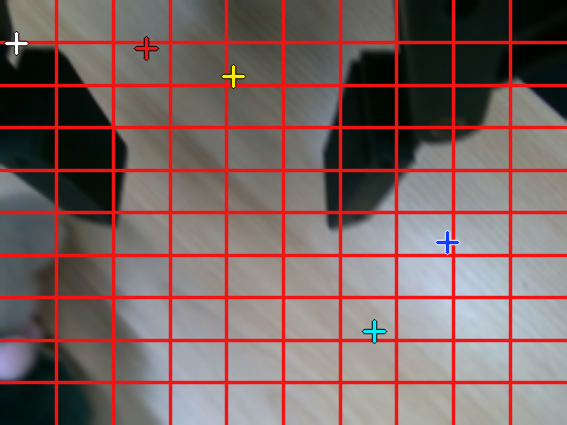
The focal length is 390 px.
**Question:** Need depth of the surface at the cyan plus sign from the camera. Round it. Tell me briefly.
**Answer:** Around 13 cm.

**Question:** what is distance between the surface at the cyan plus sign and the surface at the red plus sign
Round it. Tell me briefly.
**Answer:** The distance is about 12 cm.

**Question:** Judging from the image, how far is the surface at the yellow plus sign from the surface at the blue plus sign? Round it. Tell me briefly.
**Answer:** Straight line: 9 cm.

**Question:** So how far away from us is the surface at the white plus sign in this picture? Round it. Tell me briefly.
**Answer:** About 12 cm from the camera.

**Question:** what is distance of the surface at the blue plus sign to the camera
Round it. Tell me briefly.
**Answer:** It's about 13 cm away.

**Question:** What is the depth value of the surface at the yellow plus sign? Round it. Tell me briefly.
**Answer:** Around 13 cm.

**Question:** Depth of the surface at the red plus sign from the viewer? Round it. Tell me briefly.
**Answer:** 13 cm, roughly.

